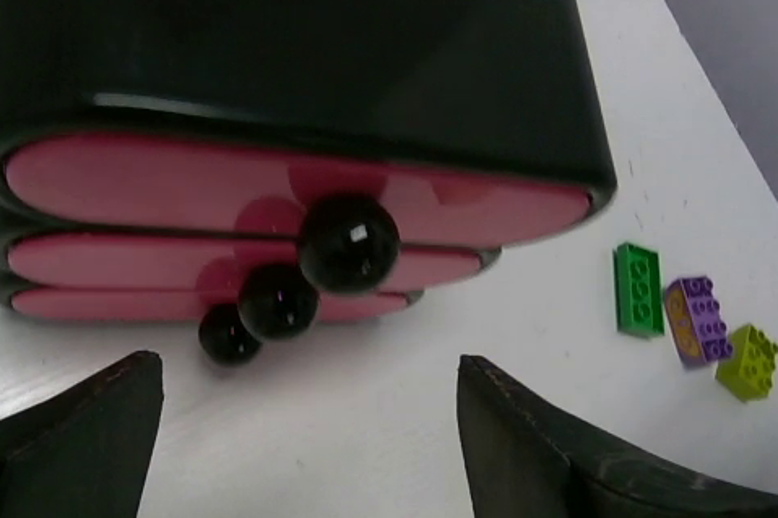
<question>Looking at a transparency of this image from the side where it reads correctly, is the green brick at (639, 283) to the left or right?
[A] right [B] left</question>
<answer>A</answer>
<question>Measuring the green brick at (639, 283)'s sideways offset from the gripper along the camera's left-to-right axis, is it negative or positive?
[A] negative [B] positive</question>
<answer>B</answer>
